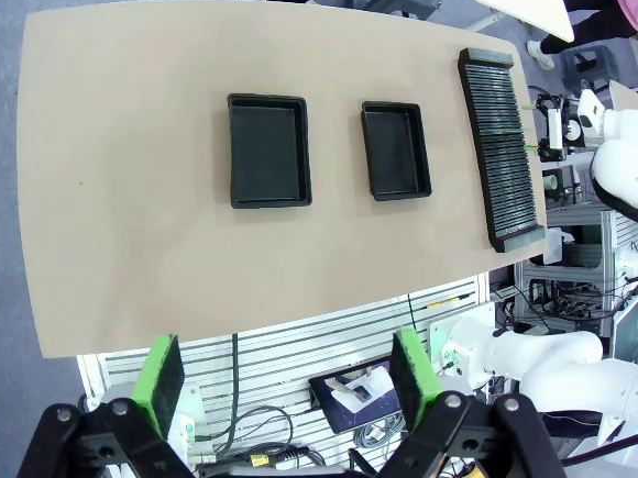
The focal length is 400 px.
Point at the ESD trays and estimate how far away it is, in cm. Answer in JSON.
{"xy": [271, 151], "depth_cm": 67.4}
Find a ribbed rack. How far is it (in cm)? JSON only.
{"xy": [501, 148], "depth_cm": 84.3}
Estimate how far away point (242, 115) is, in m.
0.657
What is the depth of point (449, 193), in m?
0.806
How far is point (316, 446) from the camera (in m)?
0.845
